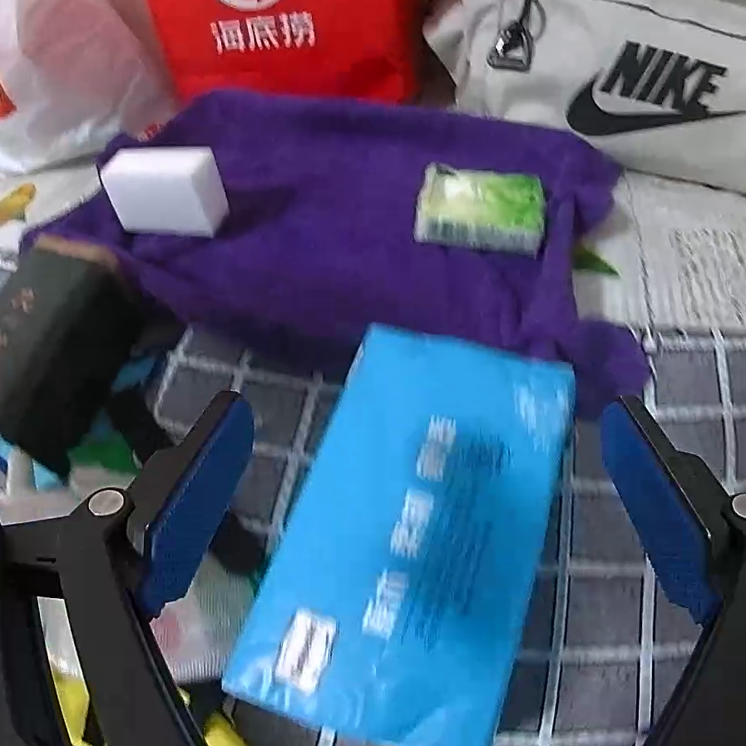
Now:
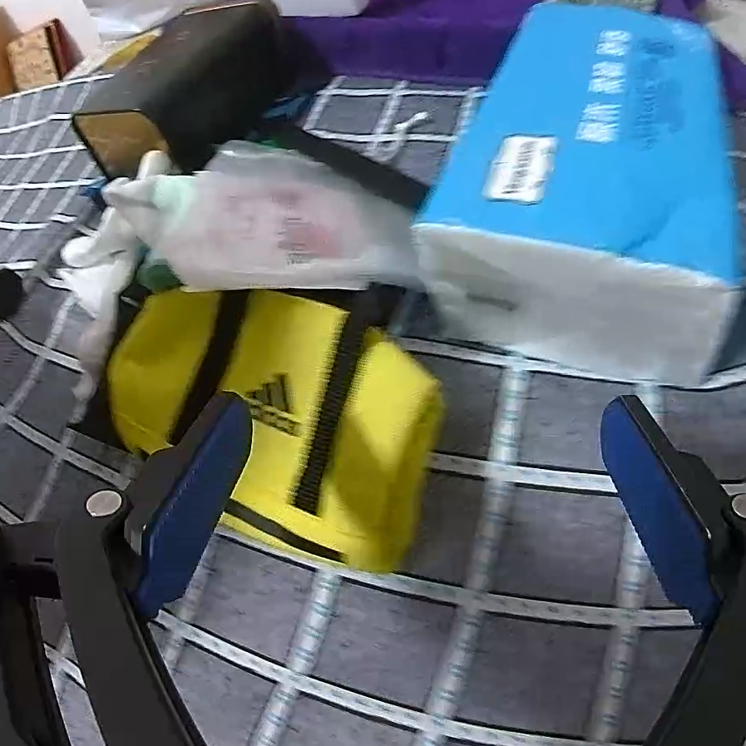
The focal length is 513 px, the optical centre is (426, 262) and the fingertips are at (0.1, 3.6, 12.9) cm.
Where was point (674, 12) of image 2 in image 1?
[556, 266]
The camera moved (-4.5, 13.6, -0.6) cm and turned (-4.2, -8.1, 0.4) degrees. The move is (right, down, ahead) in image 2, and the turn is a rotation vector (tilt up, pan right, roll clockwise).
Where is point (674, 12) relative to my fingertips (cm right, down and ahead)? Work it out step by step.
In image 1: (556, 266)
Lens distortion: too large to triangulate
Estimated depth ≈ 25.2 cm
Right of the camera ≈ 14.6 cm
Down from the camera ≈ -14.8 cm
From the fingertips = (right, down, depth) - fingertips = (14.6, -14.8, 25.2) - (0.1, 3.6, 12.9) = (14.5, -18.4, 12.3) cm
If I closed now, would that point be between the fingertips? no
